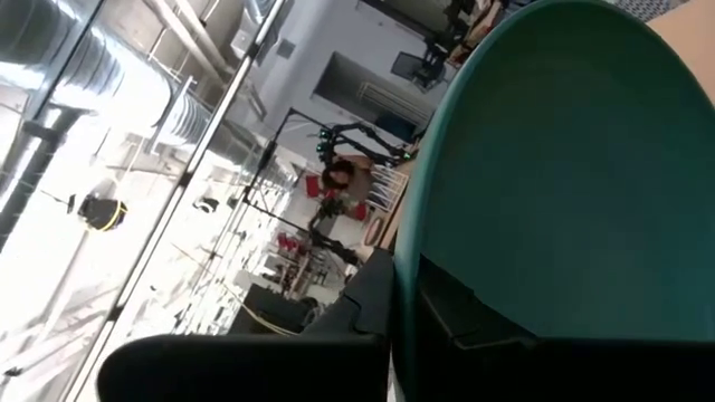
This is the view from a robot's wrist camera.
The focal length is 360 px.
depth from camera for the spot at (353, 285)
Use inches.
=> 3.1 in.
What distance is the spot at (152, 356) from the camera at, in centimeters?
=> 3.4 cm.
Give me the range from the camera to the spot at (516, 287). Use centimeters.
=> 14.1 cm.
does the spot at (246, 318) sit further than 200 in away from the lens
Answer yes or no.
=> No.
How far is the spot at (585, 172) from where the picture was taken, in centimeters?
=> 15.5 cm.
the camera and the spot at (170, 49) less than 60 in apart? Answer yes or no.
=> No.
